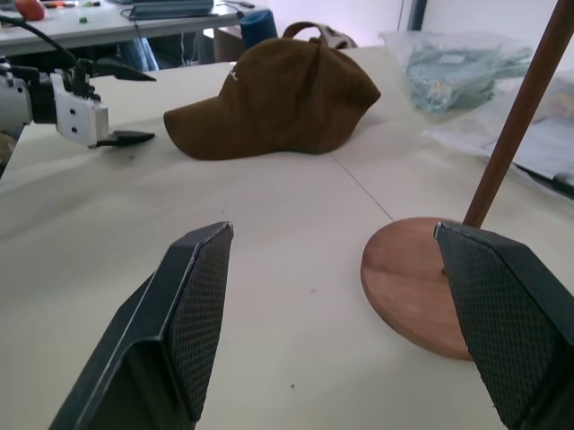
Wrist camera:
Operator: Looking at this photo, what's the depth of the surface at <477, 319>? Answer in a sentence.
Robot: Relative to the camera, the surface at <477, 319> sits at a depth of 7.9cm.
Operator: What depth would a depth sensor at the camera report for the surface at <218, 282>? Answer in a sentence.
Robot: Looking through the camera, the surface at <218, 282> is about 8.5cm away.
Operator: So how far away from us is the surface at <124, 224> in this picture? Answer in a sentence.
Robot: The camera sees the surface at <124, 224> at a depth of 36.5cm.
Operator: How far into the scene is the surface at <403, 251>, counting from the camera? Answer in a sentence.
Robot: Looking through the camera, the surface at <403, 251> is about 33.1cm away.
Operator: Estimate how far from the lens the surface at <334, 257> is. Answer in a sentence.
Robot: From the lens, the surface at <334, 257> is about 33.4cm away.
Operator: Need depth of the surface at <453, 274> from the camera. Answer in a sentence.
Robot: The estimated depth of the surface at <453, 274> from the camera is 9.1cm.
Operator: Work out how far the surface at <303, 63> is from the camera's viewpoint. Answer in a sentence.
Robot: From where the picture was taken, the surface at <303, 63> is about 44.7cm away.
